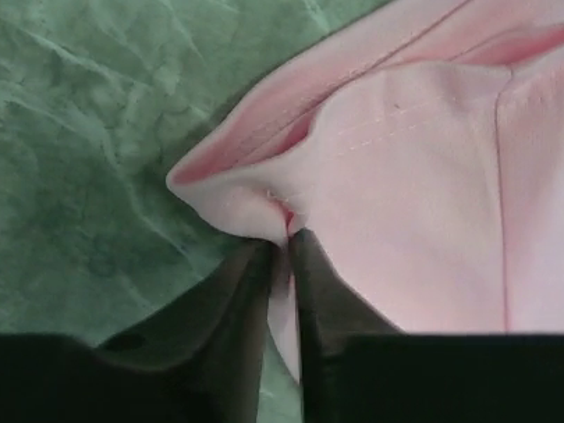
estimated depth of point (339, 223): 15.4 centimeters.
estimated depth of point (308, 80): 13.4 centimeters.
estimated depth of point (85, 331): 14.7 centimeters.
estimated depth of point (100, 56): 11.7 centimeters.
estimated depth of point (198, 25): 12.1 centimeters.
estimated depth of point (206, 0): 11.9 centimeters.
